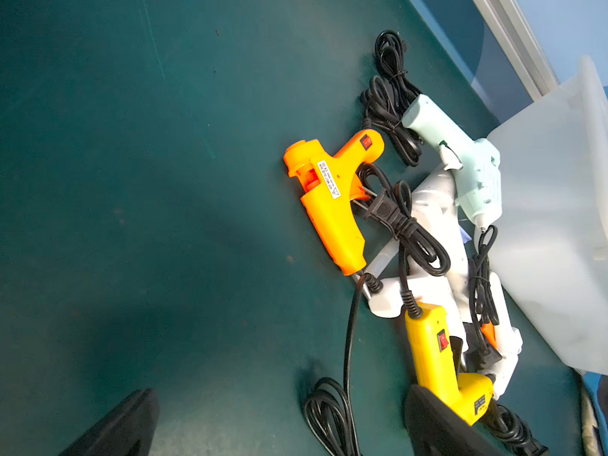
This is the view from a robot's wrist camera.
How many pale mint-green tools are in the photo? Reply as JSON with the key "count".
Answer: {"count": 1}
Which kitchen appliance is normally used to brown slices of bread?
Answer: A toaster
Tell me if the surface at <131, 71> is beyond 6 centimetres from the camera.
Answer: Yes
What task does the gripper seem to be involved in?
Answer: It seems to be picking up or sorting glue guns from a pile.
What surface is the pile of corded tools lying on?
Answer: A dark green tabletop
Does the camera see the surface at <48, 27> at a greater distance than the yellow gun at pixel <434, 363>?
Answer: No
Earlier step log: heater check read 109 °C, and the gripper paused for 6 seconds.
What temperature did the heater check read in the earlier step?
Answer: 109 °C
